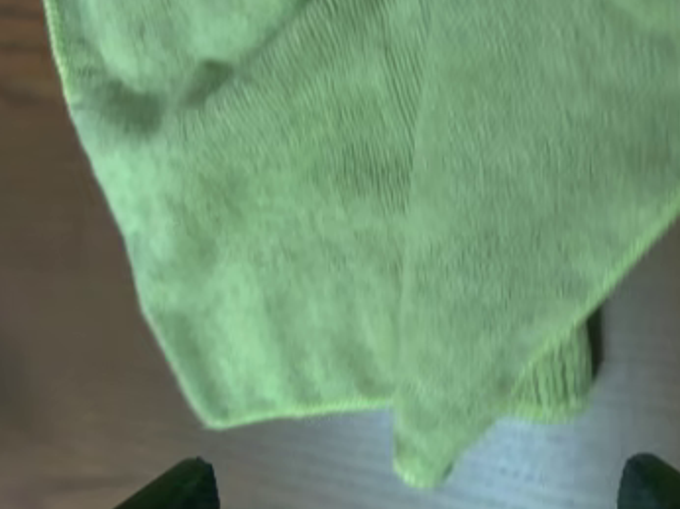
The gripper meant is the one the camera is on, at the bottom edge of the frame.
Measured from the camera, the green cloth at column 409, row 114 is 19.9 centimetres away.
